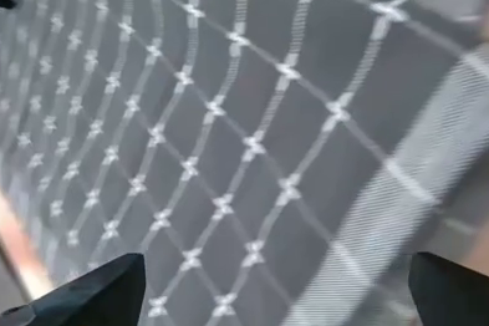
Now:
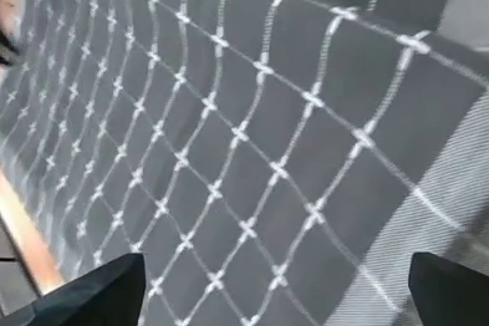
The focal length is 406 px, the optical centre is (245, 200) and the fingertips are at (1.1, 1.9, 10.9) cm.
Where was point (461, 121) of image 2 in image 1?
[434, 91]
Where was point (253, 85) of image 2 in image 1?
[227, 57]
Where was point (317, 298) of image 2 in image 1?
[291, 274]
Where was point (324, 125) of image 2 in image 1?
[299, 98]
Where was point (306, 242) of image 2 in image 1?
[281, 218]
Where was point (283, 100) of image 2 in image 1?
[258, 72]
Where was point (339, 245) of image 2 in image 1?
[312, 221]
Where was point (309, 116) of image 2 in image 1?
[285, 89]
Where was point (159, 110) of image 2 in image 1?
[132, 84]
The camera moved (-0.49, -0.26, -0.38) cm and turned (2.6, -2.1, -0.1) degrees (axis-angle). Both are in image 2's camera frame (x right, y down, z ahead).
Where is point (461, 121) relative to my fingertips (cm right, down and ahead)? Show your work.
Match in image 1: (434, 91)
Lens distortion: small
With the camera's turn undone = (434, 91) rotated by (-2.6, 2.1, 0.1) degrees = (450, 109)
Disparity in y = 109 − 121 = -12 px
Pixels from centre = 109 − 200 = -91 px
Depth = (focal length × move down − pixels from centre × move ahead) / disparity = (406 × (-0.26) − (-91) × (-0.38)) / (-12) = (-105.56 − 34.58) / (-12) = -140.14 / (-12) = 11.7 cm
Right of the camera = (x − centre x) × depth / focal length = (461 − 245) × 11.7 / 406 = 6.2 cm
Down from the camera = (y − centre y) × depth / focal length = (121 − 200) × 11.7 / 406 = -2.3 cm
From the fingertips = (right, down, depth) − fingertips = (6.2, -2.3, 11.7) − (1.1, 1.9, 10.9) = (5.1, -4.2, 0.8) cm
Between the fingers? no
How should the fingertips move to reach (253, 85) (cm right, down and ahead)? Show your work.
Match in image 1: (227, 57)
Lens distortion: small
With the camera's turn undone = (227, 57) rotated by (-2.6, 2.1, 0.1) degrees = (242, 78)
Disparity in x = 242 − 253 = -11 px
Pixels from centre = 242 − 245 = -3 px
Depth = (focal length × move right − pixels from centre × move ahead) / disparity = (406 × (-0.49) − (-3) × (-0.38)) / (-11) = (-198.94 − 1.14) / (-11) = -200.08 / (-11) = 18.2 cm
Right of the camera = (x − centre x) × depth / focal length = (253 − 245) × 18.2 / 406 = 0.4 cm
Down from the camera = (y − centre y) × depth / focal length = (85 − 200) × 18.2 / 406 = -5.2 cm
From the fingertips = (right, down, depth) − fingertips = (0.4, -5.2, 18.2) − (1.1, 1.9, 10.9) = (-0.7, -7.1, 7.3) cm
Between the fingers? no
